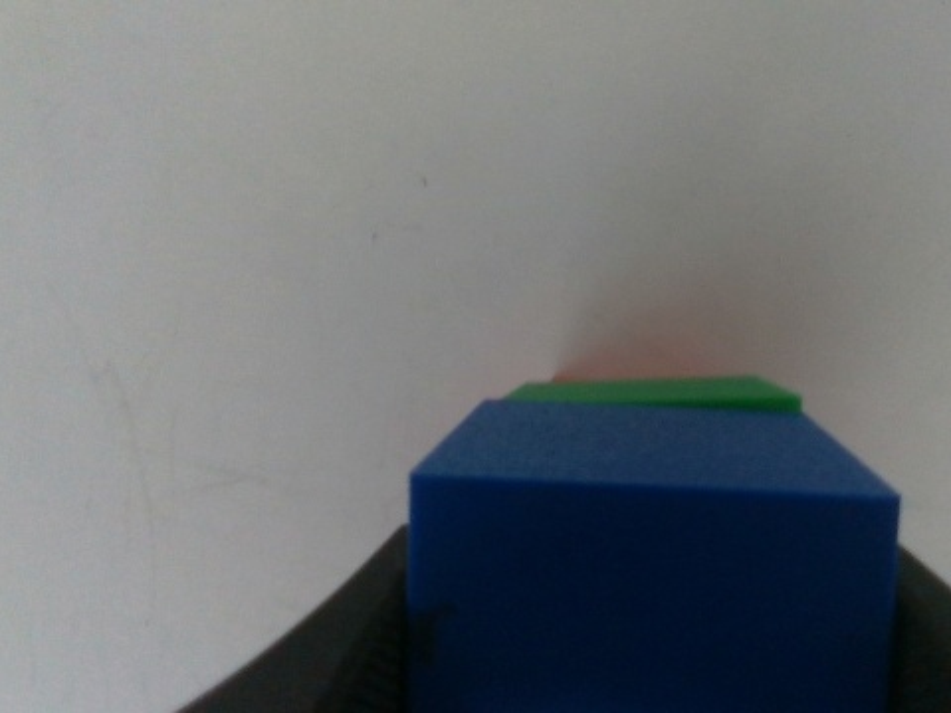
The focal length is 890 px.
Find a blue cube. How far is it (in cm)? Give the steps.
Location: (650, 575)
Edges: (409, 545), (896, 545)
Size in pixels = 896 - 409 = 487 px
Real size ≈ 5.2 cm
Distance = focal length * real size / size in pixels = 890 * 5.2 / 487 = 9.5 cm
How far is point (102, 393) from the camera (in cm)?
24.0
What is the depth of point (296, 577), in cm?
24.0
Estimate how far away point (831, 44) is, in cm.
24.0
